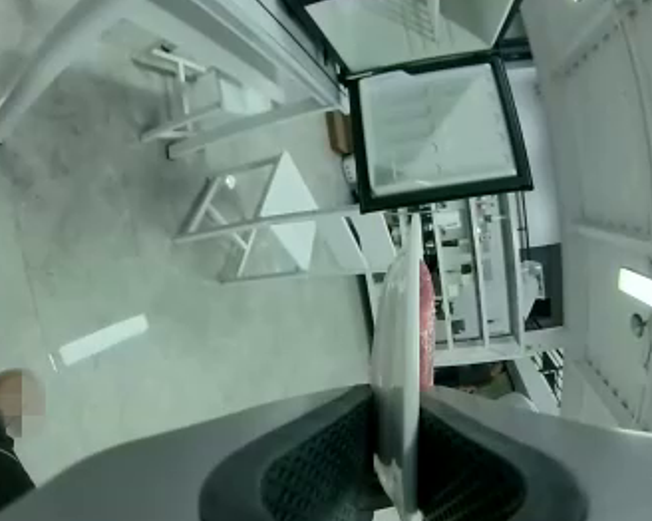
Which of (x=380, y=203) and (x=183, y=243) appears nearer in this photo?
(x=380, y=203)

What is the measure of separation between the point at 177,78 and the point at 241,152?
0.554 m

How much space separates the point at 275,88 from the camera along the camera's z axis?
2.991ft

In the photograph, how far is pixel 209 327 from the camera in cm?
136.8

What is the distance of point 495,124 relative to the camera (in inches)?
26.31

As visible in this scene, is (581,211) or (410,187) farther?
(581,211)

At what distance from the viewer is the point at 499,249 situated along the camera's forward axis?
9.723 ft

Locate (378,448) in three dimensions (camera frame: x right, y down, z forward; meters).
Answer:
(0.017, 0.070, 0.102)

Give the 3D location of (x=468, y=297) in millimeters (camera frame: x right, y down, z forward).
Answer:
(1590, 442, 3173)

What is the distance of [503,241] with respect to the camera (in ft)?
9.600

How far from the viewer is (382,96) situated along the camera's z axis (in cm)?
76.9

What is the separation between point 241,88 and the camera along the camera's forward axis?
3.105 feet

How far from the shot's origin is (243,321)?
1.584 metres

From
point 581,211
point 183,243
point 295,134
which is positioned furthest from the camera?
point 581,211

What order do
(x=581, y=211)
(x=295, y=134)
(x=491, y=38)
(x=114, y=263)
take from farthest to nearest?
(x=581, y=211), (x=295, y=134), (x=114, y=263), (x=491, y=38)

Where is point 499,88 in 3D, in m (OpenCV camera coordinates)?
(0.460, -0.471, 0.657)

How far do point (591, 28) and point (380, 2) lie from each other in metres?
2.566

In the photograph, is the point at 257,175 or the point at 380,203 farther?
the point at 257,175

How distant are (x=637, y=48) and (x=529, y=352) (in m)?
3.403

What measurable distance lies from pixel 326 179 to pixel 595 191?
2953 millimetres

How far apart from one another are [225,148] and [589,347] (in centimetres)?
438.7

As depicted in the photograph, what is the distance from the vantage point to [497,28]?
1.798 ft

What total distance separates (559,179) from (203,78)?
12.695 ft
